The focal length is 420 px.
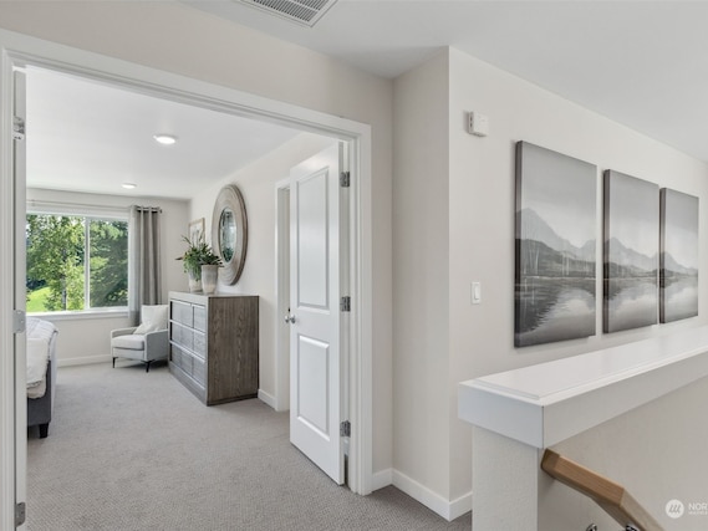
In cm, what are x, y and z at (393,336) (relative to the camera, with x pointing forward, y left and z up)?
(251, -24, -42)

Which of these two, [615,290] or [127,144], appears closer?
[615,290]

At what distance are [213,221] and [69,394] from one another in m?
2.45

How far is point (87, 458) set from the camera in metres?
2.87

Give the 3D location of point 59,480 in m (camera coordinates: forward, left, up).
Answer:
(2.57, 1.78, -1.30)

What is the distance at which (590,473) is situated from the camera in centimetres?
80

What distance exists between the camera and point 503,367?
93.6 inches

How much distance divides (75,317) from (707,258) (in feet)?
25.6

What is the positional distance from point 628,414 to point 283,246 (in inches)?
124

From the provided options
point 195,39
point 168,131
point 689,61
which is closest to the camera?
point 195,39

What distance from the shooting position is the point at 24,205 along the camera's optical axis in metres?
1.55

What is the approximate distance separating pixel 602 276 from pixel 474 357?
4.91ft

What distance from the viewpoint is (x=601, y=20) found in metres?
1.94

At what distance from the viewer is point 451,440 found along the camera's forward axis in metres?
2.13

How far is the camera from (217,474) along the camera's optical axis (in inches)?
103

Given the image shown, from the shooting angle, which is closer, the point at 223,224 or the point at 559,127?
the point at 559,127

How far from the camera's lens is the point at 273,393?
3.95m

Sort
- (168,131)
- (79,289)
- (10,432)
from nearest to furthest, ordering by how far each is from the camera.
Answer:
1. (10,432)
2. (168,131)
3. (79,289)

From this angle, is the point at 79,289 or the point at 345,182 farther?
the point at 79,289

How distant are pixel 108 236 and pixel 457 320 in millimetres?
5979

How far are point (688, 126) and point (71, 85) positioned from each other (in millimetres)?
4483

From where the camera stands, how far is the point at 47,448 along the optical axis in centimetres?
304

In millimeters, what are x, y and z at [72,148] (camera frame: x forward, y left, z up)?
(4010, 2656, 1106)
